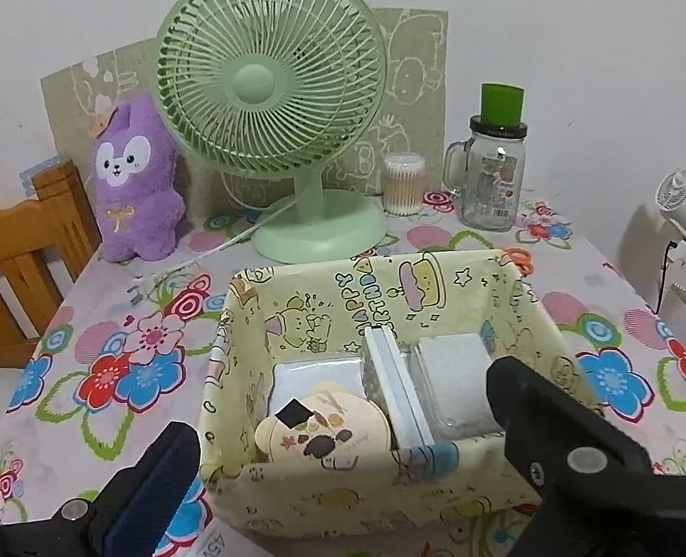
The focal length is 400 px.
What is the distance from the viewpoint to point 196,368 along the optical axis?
1.088ft

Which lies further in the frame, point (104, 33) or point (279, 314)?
point (104, 33)

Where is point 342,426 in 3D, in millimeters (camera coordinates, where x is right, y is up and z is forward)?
(-1, -88, 227)

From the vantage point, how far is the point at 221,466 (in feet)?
0.489

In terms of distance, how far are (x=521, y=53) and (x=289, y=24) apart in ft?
1.324

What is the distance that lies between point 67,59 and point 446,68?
0.555 meters

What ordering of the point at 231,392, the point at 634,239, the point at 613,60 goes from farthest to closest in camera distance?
the point at 634,239 → the point at 613,60 → the point at 231,392

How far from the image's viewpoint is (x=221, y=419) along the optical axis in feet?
0.599

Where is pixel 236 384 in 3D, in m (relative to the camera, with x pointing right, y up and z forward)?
(-0.061, -0.059, 0.215)

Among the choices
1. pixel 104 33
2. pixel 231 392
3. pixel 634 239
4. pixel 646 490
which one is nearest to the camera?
pixel 646 490

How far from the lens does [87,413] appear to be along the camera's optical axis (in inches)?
11.42

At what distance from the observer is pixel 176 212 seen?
49.0 cm

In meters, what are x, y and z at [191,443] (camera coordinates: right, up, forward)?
(-0.045, -0.047, 0.103)

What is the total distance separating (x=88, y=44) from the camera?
408 millimetres

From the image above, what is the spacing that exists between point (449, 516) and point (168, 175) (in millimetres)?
490

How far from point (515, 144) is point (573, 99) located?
0.249 meters

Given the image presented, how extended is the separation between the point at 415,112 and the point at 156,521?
1.885 ft

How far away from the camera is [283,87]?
30.2 centimetres

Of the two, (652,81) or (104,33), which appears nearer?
(104,33)

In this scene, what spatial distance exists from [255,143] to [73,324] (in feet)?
0.997

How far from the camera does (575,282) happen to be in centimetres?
39.7

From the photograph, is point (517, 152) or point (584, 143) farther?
point (584, 143)

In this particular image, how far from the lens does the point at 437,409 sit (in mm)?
237
